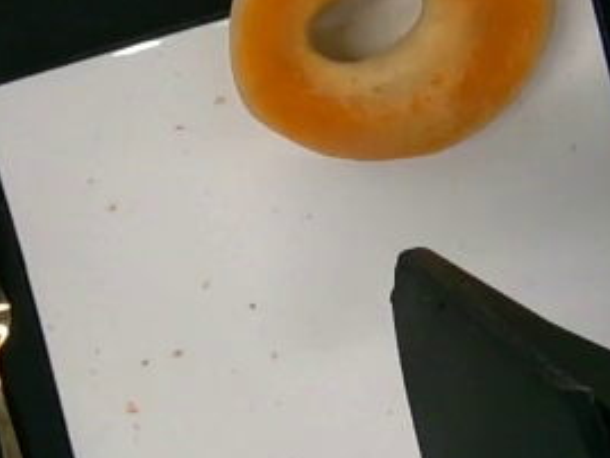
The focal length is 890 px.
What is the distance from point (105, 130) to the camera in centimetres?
31.4

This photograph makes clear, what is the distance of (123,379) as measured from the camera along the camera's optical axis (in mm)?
328

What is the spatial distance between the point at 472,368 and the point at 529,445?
0.02 meters

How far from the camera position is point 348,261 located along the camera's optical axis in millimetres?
316

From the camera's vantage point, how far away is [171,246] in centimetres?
32.1

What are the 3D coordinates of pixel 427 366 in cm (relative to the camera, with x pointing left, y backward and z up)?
(-1.7, -13.5, -2.0)

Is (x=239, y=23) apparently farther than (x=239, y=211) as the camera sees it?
No

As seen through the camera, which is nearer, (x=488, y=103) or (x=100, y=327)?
(x=488, y=103)

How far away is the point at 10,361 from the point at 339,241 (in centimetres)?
13.7

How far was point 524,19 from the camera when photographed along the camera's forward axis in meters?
0.26

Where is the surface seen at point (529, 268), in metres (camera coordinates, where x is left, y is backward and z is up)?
(-0.073, -0.307, -0.012)

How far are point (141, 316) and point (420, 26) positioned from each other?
0.14m

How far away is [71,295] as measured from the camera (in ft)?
1.06

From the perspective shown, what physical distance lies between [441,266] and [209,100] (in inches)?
7.45

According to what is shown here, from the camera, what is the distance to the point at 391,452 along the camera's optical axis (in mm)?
321

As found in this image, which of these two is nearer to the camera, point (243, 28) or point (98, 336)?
point (243, 28)

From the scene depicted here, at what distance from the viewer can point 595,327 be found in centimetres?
30.6

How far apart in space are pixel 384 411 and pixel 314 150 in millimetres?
97

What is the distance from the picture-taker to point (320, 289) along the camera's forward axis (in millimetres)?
318

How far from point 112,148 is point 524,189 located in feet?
0.47

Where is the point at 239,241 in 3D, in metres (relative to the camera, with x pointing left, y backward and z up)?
(0.024, -0.319, -0.004)
